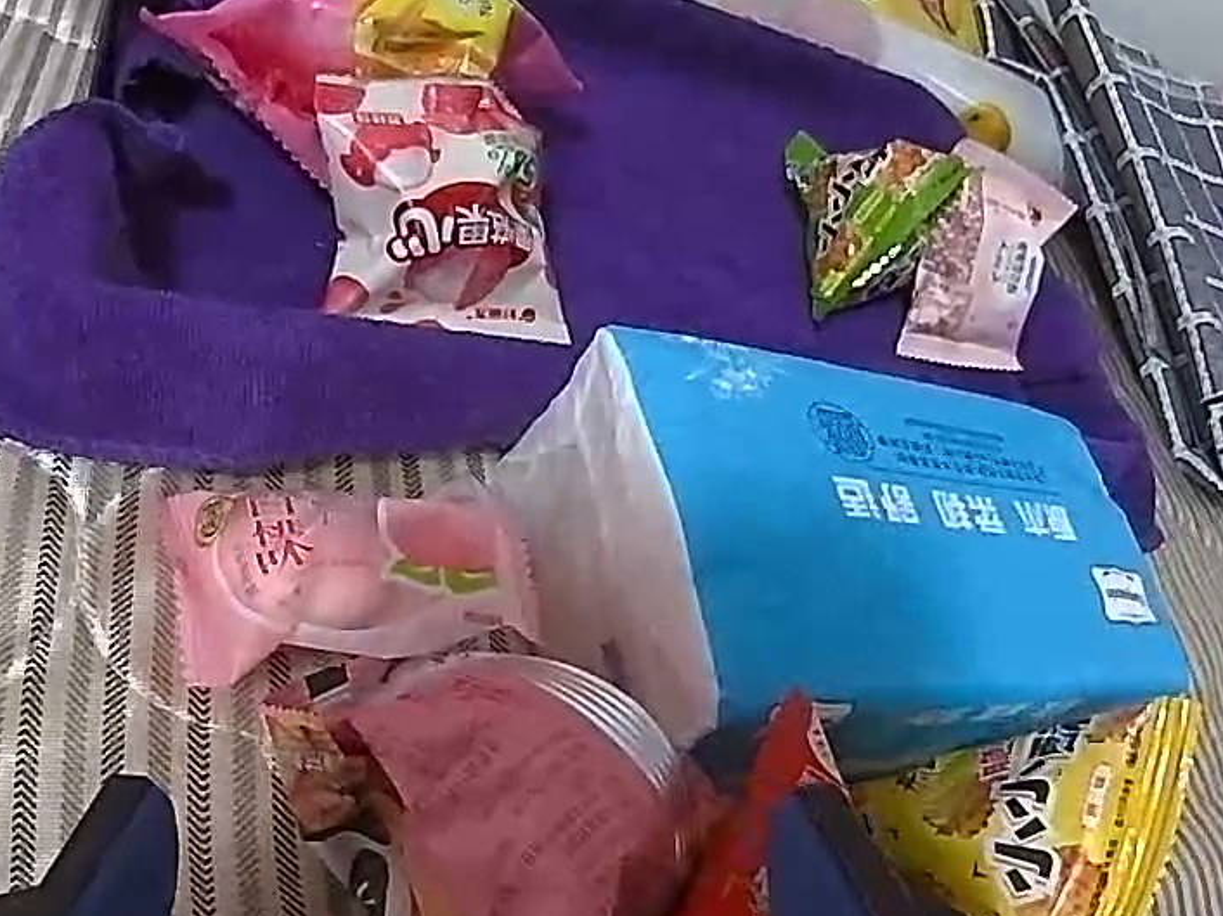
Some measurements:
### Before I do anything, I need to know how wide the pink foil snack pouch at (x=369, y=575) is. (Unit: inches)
1.2 in

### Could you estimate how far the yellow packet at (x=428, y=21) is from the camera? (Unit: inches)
9.8 in

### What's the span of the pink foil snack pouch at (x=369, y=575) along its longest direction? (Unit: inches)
2.6 in

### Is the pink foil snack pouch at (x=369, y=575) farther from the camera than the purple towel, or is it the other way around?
the purple towel

